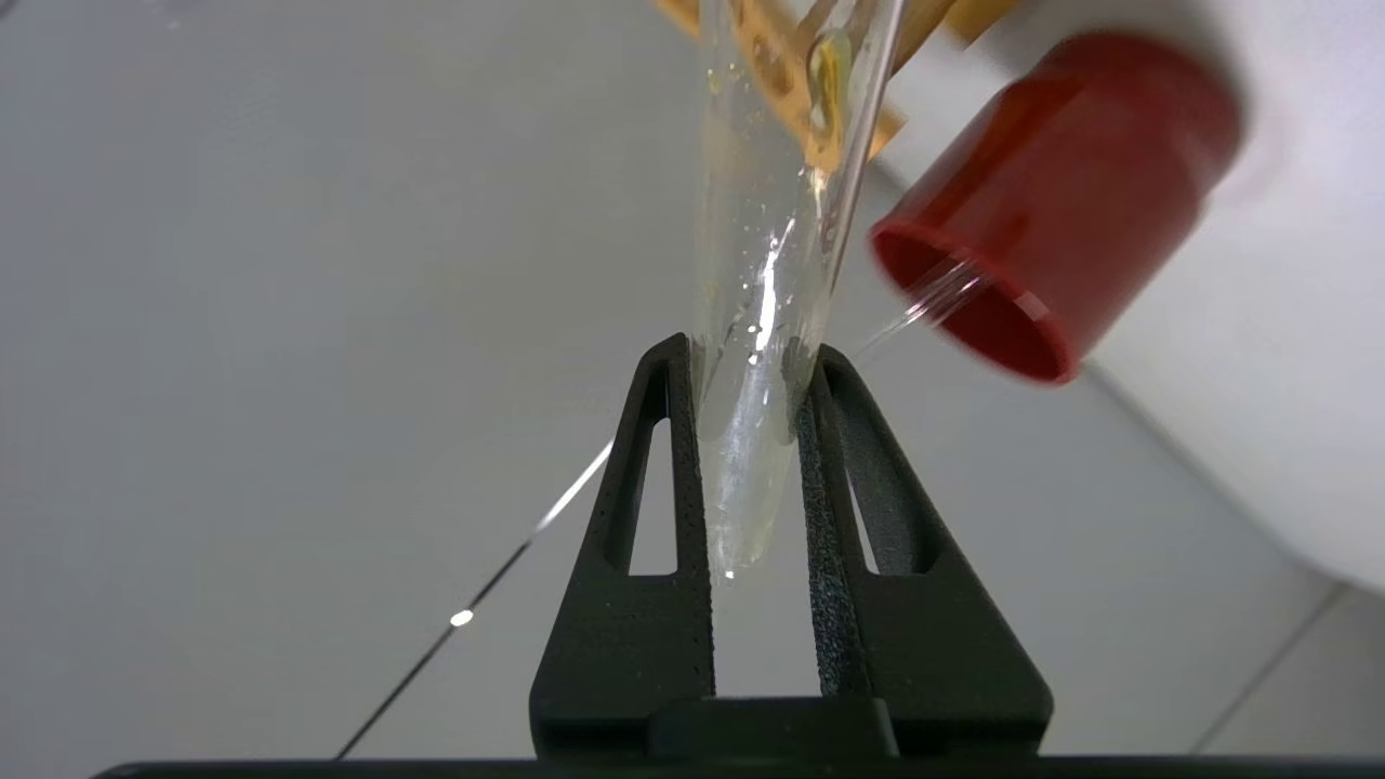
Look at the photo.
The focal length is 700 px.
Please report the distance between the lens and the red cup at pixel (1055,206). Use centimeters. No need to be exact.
20cm
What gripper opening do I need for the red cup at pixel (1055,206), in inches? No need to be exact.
3in
